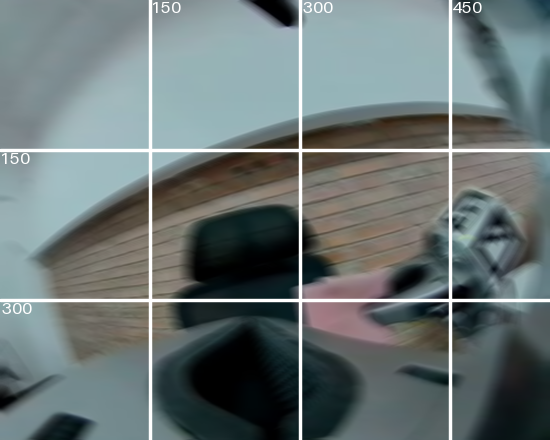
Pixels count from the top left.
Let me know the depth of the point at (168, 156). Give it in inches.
22.0 in
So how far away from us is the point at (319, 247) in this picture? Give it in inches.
24.8 in
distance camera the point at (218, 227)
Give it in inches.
18.5 in
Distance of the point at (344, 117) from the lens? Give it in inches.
21.8 in
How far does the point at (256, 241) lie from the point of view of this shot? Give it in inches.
19.3 in
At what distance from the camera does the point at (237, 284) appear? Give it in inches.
20.0 in
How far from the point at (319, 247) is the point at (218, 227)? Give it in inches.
14.7 in
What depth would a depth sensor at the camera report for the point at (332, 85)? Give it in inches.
20.2 in
